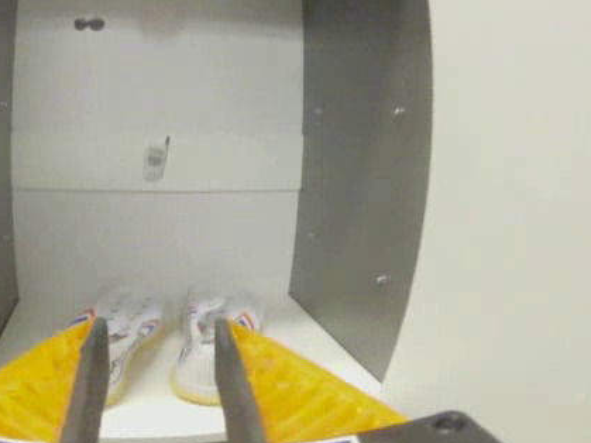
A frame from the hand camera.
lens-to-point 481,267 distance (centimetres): 29.0
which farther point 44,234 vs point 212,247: point 212,247
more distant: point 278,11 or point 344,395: point 278,11
